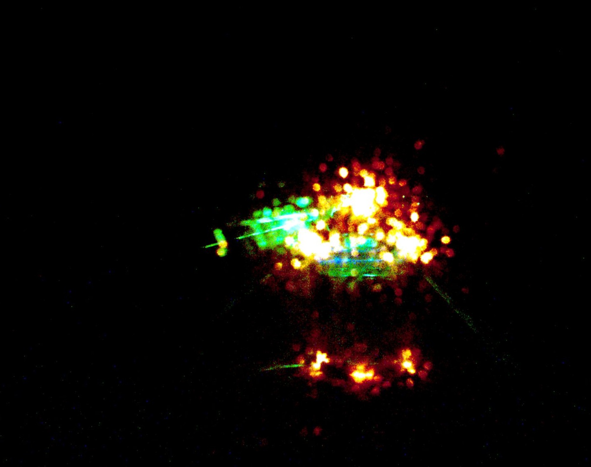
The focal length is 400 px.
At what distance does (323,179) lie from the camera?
6.51m

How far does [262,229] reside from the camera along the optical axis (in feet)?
82.4

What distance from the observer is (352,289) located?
21.1ft

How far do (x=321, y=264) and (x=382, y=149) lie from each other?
81.2 inches

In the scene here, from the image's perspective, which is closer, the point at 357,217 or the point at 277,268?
the point at 357,217

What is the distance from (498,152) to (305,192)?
21957 mm

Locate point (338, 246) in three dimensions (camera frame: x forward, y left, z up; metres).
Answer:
(6.56, -0.70, -0.21)

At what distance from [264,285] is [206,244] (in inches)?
331

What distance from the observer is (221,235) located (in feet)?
66.6

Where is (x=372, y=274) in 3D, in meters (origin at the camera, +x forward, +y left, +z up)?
(6.43, -1.24, -0.66)

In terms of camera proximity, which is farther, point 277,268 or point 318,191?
point 277,268

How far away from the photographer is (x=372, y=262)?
638cm

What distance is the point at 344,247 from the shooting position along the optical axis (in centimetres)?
651

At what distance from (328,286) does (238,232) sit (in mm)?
14784

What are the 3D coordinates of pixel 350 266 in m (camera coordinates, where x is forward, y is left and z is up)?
(6.45, -0.89, -0.53)

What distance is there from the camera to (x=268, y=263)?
11021mm

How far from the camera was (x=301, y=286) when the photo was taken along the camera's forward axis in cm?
801

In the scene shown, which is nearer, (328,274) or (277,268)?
(328,274)

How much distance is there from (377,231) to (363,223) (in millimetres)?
256

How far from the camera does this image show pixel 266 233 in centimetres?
2657

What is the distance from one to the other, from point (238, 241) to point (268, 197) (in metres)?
10.6
